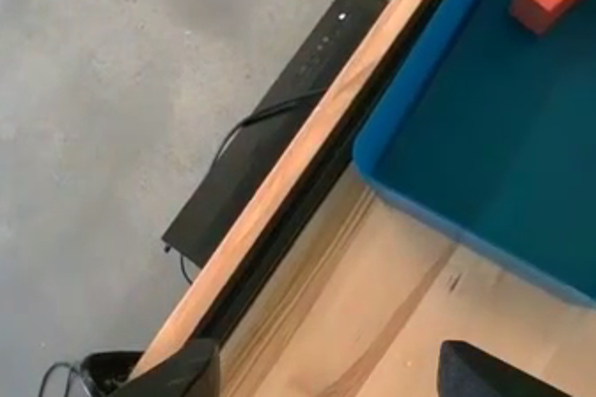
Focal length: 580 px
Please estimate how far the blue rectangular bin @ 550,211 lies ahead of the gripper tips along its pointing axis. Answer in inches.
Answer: Approximately 10.8 inches.
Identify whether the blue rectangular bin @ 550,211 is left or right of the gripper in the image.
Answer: Right.
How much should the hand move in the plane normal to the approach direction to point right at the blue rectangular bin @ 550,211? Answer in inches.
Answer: 6.4 inches to the right / 1.5 inches down.
